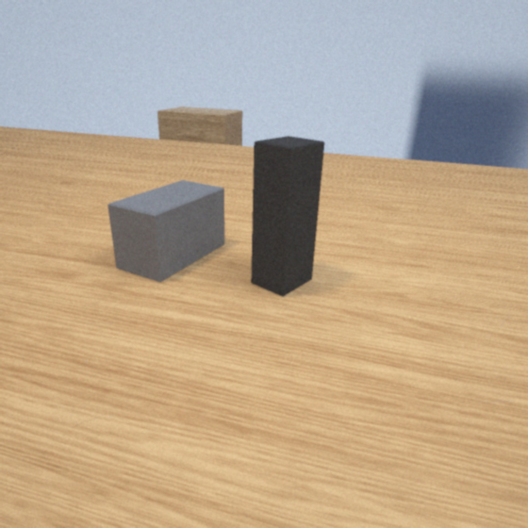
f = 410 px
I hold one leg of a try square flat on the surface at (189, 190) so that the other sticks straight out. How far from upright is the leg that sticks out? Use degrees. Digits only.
0
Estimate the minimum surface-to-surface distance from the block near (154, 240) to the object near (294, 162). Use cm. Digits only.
5.5
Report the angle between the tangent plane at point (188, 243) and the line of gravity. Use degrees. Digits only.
0
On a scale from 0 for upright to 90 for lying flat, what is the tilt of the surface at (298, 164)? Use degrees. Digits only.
0
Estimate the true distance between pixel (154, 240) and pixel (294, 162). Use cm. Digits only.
11.0
